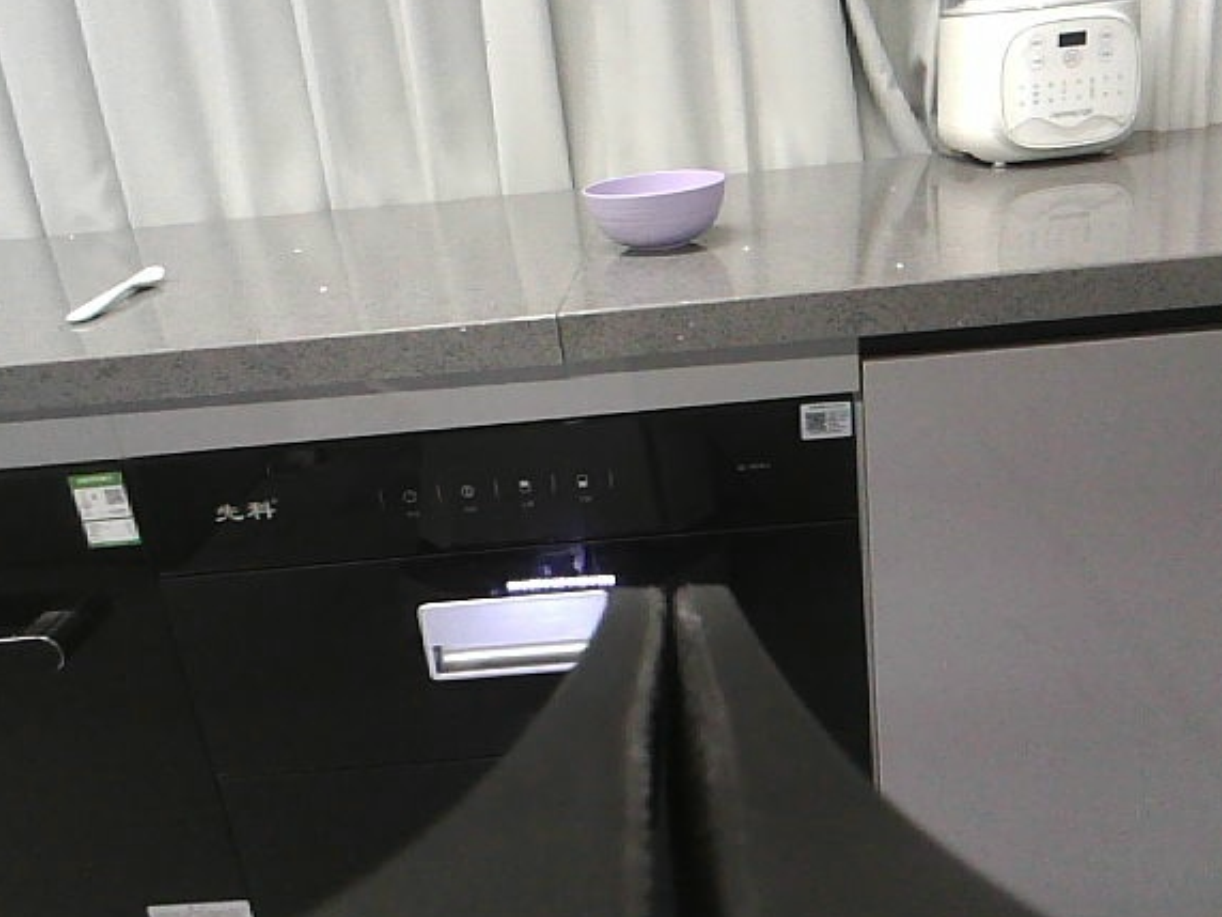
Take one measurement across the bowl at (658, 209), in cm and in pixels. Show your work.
Real span ≈ 12.0 cm
Opposite edges: (588, 209), (718, 209)
Apparent span = 718 − 588 = 130 px
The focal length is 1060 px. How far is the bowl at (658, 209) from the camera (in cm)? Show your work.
Distance from the camera = focal length × real span / apparent span = 1060 × 12.0 / 130 = 97.8 cm
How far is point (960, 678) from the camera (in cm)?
91.4
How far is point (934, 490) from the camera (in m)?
0.85
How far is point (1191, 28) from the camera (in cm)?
131.0
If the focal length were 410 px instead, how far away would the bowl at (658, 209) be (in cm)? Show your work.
Distance from the camera = focal length × real span / apparent span = 410 × 12.0 / 130 = 37.8 cm
